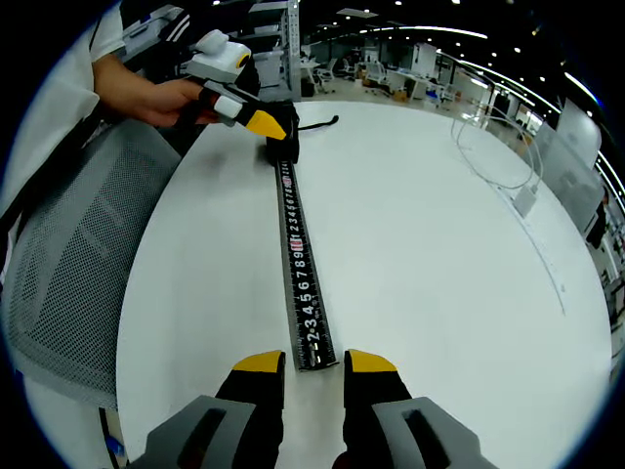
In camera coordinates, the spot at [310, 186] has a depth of 24.5 cm.
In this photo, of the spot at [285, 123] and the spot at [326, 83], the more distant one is the spot at [326, 83].
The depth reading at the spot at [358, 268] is 17.9 cm.
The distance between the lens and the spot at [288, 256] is 17.4 cm.
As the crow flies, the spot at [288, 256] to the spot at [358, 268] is 6.2 cm.
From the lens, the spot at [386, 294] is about 16.4 cm away.
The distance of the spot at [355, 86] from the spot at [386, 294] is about 474.7 cm.
